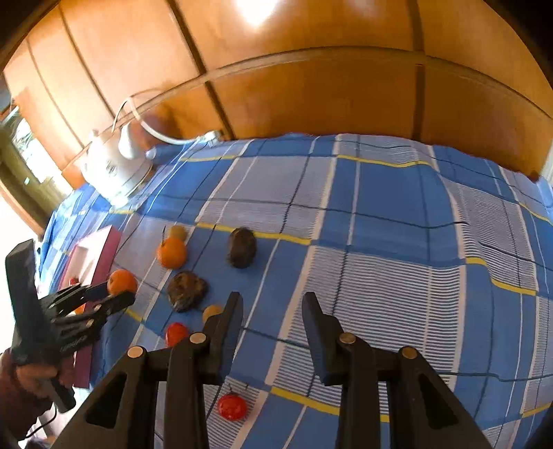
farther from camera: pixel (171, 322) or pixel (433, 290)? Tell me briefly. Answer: Looks like pixel (171, 322).
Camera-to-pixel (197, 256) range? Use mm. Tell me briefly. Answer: 258 mm or so.
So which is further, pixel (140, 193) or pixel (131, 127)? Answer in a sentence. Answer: I'd go with pixel (140, 193).
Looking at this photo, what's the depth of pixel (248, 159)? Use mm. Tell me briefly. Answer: About 351 mm from the camera.
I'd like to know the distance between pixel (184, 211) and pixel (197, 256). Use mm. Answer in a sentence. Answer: The distance is about 100 mm.
